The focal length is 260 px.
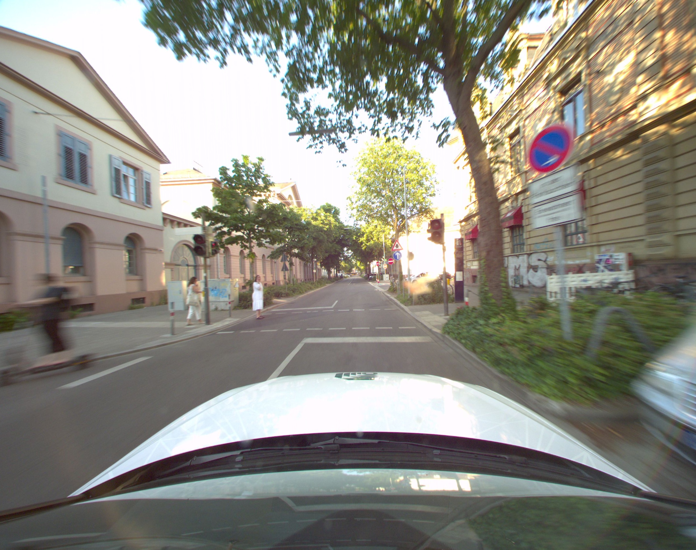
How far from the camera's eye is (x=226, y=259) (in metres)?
23.5

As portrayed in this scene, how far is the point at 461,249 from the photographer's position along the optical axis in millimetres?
11086

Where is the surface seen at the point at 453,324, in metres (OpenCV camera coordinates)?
(2.30, 1.15, 5.92)

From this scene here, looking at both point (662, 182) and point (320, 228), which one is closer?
point (662, 182)

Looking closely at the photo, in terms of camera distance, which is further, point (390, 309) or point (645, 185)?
point (390, 309)

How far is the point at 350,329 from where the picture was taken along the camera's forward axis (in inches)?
292

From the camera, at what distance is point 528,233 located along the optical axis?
41.6 ft

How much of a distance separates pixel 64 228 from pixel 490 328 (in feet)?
50.0

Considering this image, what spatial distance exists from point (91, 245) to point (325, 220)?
2570 cm

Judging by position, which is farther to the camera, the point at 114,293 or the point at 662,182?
the point at 114,293

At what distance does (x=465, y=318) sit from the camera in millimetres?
5704

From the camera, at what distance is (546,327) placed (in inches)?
157

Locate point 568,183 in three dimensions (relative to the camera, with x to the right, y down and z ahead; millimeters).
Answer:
(2609, -1076, 3158)

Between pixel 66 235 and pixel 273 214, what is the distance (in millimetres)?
8402

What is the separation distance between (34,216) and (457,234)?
45.5 metres

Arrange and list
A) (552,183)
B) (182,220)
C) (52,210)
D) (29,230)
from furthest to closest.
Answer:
(182,220)
(52,210)
(29,230)
(552,183)

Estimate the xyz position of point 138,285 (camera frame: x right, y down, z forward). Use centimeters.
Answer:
(-1154, 65, 1400)

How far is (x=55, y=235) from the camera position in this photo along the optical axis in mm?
9979

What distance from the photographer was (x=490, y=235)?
4.99m

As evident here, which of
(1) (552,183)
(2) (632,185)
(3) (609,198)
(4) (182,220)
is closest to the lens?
(1) (552,183)

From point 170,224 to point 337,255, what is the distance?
38462 millimetres

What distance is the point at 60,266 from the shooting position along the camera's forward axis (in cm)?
1011

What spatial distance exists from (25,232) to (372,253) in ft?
158
